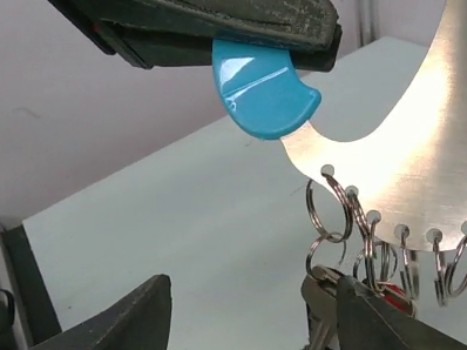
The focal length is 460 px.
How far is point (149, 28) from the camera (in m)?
0.152
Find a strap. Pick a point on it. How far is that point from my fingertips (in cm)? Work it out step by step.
Where the fingertips would meet: pixel (251, 286), depth ≈ 14.9 cm
Strap: pixel (261, 92), depth ≈ 14.3 cm
Forward = object depth - fingertip depth = 14.3 - 14.9 = -0.6 cm
Right of the fingertips ≈ 0.3 cm
Down from the fingertips ≈ -6.1 cm
Straight-line distance = √(forward² + right² + down²) = √((-0.6)² + 0.3² + (-6.1)²) = 6.1 cm
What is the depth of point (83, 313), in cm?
49.1
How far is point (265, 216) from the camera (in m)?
0.542
